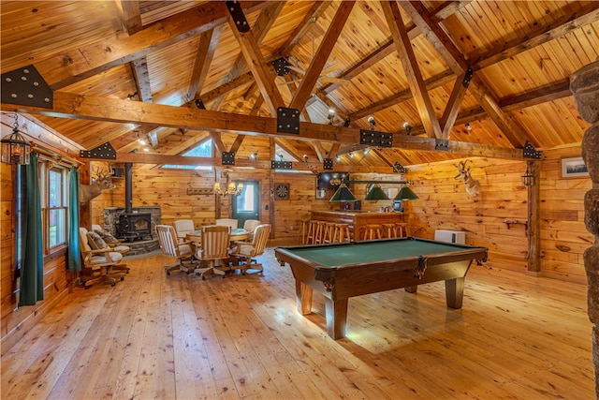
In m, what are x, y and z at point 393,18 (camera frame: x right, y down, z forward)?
(1.40, -2.70, 4.30)

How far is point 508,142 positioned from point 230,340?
6.68 m

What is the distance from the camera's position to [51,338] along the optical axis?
3.15m

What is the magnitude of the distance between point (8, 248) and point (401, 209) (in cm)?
843

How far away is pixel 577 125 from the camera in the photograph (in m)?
4.93

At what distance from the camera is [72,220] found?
479 cm

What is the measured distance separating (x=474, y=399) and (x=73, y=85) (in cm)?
507

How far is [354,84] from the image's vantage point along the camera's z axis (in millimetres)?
6934

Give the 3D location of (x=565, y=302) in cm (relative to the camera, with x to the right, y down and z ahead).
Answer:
(389, 149, 422)

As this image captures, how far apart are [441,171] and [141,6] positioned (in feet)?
24.4

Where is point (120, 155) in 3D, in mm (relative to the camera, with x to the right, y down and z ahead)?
(-3944, -989, 6363)

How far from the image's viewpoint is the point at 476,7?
4238 mm

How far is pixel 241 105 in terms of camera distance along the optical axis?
942 centimetres

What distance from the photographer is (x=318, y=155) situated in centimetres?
845

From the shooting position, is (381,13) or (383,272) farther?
(381,13)

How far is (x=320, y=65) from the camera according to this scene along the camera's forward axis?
369 cm

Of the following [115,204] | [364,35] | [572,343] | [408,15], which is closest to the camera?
[572,343]

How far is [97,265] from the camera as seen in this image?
512 centimetres

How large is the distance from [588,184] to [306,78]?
5.37 m

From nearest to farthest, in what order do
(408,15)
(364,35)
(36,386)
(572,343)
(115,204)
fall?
1. (36,386)
2. (572,343)
3. (408,15)
4. (364,35)
5. (115,204)

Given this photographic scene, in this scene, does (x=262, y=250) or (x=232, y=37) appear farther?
(x=262, y=250)

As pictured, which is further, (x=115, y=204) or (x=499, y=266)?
(x=115, y=204)

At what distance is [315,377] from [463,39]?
5.46 m
